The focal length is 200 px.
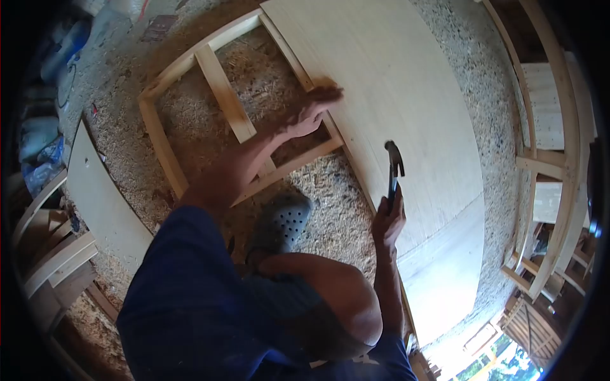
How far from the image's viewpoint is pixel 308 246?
617mm

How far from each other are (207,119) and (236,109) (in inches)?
5.76

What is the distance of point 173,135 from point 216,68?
0.868 ft

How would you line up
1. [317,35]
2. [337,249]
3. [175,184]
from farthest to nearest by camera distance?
1. [337,249]
2. [175,184]
3. [317,35]

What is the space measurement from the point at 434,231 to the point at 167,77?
3.335 ft

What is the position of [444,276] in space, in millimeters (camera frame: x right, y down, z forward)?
(622, 396, 636)

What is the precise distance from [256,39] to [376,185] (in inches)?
22.73

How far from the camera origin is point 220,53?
1.568 ft

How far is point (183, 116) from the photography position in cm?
50.5

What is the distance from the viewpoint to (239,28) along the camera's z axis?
404 mm

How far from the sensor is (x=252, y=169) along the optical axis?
36.1 centimetres

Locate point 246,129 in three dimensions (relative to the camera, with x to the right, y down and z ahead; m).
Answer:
(-0.145, -0.144, 0.455)

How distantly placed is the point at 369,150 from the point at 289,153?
0.22 meters

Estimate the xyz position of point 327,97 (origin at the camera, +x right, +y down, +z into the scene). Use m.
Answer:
(0.053, -0.211, 0.419)

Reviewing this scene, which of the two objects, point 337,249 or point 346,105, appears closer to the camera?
point 346,105

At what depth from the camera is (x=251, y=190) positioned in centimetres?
49.5

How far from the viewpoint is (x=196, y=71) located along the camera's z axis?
49.1cm

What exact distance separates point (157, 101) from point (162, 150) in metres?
0.21

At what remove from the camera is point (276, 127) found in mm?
401

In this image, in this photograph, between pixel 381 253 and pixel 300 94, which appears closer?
pixel 381 253

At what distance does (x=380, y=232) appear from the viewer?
17.16 inches

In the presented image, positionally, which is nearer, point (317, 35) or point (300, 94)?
point (317, 35)

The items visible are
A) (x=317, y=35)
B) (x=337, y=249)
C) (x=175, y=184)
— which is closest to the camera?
(x=317, y=35)
